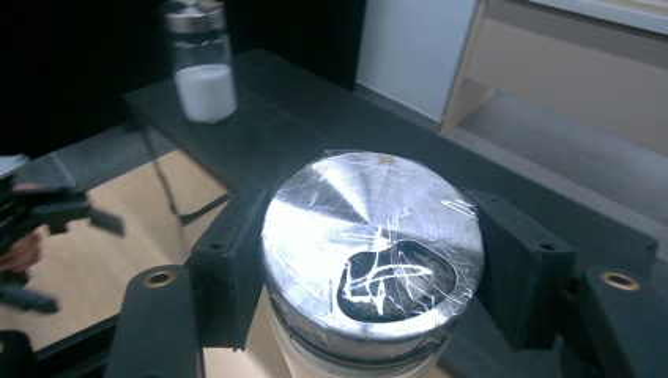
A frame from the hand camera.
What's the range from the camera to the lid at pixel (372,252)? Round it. 8 centimetres
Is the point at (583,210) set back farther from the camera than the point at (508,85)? no
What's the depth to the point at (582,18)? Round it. 123 centimetres
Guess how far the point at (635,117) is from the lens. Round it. 127 centimetres
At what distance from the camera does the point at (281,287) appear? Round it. 8 centimetres
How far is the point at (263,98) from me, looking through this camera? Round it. 47 centimetres
